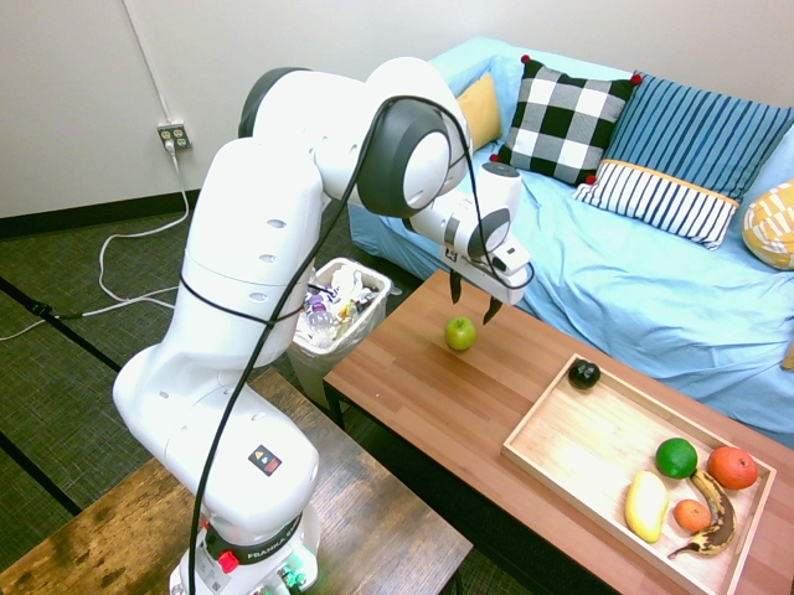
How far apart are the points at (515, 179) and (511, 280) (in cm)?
19.1
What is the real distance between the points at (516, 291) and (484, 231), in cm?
19.3
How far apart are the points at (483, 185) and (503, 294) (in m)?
0.238
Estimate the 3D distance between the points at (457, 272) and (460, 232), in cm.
25.4
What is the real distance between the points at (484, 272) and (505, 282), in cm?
5.1
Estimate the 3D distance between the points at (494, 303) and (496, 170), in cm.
28.8
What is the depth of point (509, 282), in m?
0.916
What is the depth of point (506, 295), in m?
0.949
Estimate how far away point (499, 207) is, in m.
0.810
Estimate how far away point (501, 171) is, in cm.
81.8
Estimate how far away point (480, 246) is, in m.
0.793
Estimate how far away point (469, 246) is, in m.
0.793
